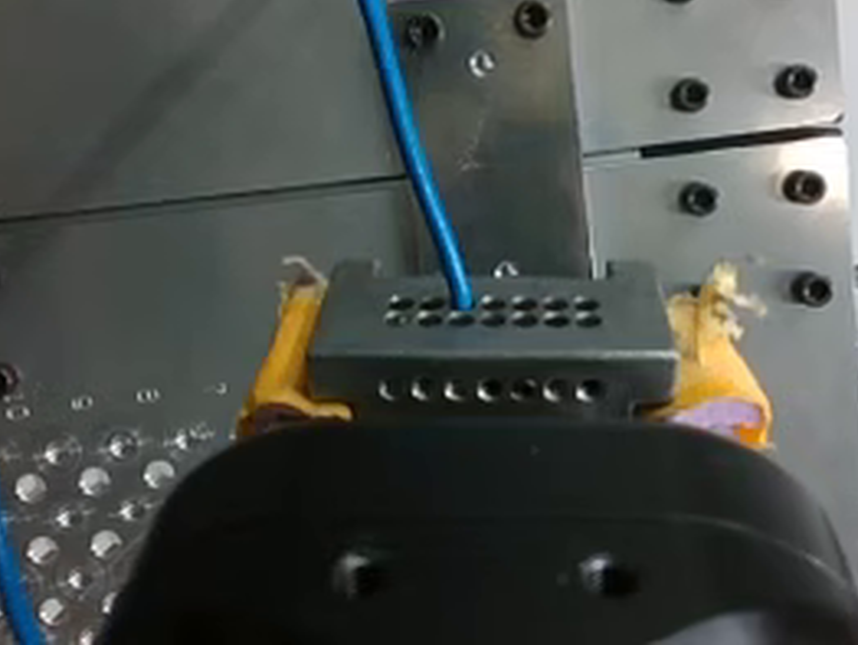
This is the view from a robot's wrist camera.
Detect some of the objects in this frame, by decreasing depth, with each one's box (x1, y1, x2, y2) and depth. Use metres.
1. black bolt: [789, 272, 832, 308]; 0.286 m
2. black bolt: [783, 170, 829, 206]; 0.283 m
3. black bolt: [678, 183, 717, 216]; 0.283 m
4. black bolt: [668, 79, 711, 115]; 0.281 m
5. black bolt: [773, 65, 819, 98]; 0.277 m
6. black bolt: [514, 0, 553, 39]; 0.273 m
7. black bolt: [403, 13, 445, 52]; 0.273 m

